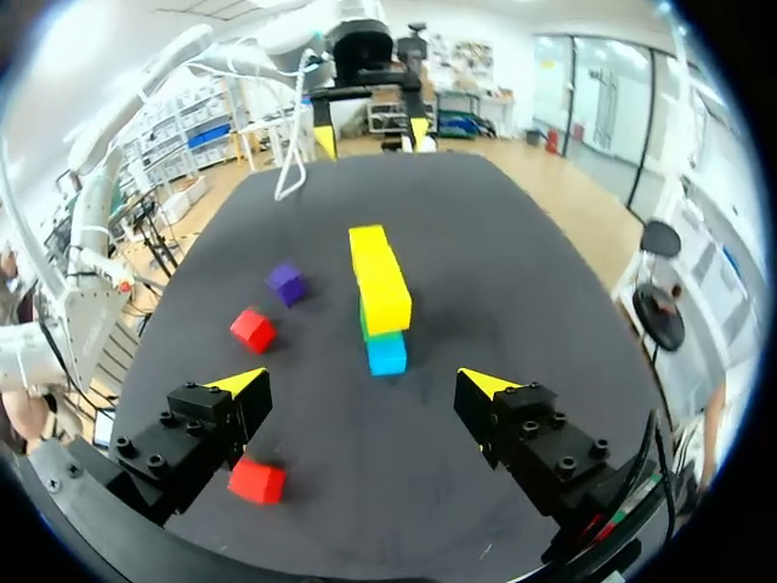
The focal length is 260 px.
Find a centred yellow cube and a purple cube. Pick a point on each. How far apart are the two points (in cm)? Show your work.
Centred yellow cube: at (386, 300), depth ≈ 16.6 cm
Purple cube: at (287, 279), depth ≈ 27.3 cm
Gap across the image ≈ 10.4 cm
Depth gap = 27.3 - 16.6 = 10.7 cm
Total distance = sqrt(gap across the image^2 + depth gap^2) = sqrt(10.4^2 + 10.7^2) = 14.9 cm
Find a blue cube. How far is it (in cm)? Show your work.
Pixel: (386, 355)
Edge pixels: (368, 357), (406, 351)
Size in pixels = sqrt((406 - 368)^2 + (357 - 351)^2) = 38 px
True size ≈ 3.2 cm
Distance from the camera = focal length * true size / size in pixels = 260 * 3.2 / 38 = 21.9 cm
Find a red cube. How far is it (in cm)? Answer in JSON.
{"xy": [251, 328], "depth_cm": 22.9}
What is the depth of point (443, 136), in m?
3.27
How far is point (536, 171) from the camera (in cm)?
233.7
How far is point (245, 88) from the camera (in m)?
2.77
